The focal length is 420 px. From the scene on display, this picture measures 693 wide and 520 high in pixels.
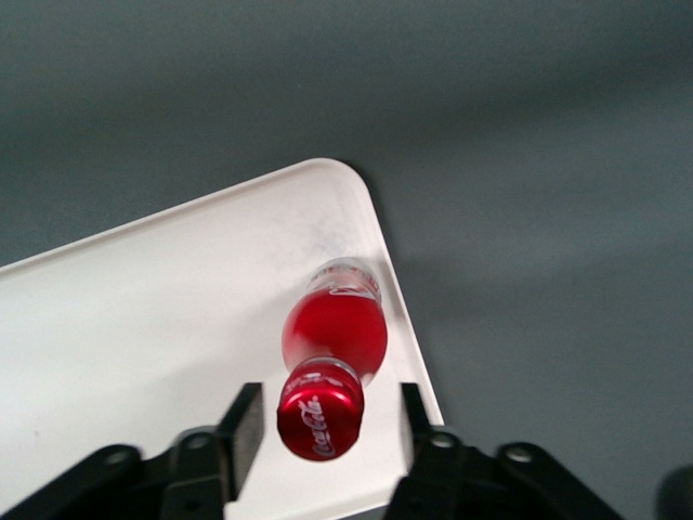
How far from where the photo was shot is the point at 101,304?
0.309m

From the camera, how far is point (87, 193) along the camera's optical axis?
298mm

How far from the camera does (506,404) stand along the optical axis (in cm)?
32.2

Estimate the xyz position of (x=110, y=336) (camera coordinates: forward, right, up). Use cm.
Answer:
(31.2, -18.1, -5.7)

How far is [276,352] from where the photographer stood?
0.313 metres

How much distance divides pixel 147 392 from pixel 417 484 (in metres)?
0.295

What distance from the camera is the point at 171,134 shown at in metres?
0.292

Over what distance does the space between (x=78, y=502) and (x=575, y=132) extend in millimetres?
330

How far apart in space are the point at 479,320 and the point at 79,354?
30.3cm

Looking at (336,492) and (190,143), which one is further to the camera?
(336,492)

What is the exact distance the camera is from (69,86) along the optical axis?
0.943 ft

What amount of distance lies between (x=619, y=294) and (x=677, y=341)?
0.198 ft

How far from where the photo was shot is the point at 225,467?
0.109 m

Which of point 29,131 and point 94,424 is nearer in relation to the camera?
point 29,131

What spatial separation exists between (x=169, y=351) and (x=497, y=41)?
325 mm

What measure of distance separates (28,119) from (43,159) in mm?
29

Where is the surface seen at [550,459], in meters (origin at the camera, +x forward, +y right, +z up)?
(0.098, 0.047, -0.047)

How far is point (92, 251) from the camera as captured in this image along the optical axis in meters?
0.303

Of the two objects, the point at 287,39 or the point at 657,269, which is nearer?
the point at 287,39

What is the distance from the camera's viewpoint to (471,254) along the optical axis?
305mm

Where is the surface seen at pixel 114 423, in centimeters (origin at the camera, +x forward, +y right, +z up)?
(32.1, -18.4, -12.6)
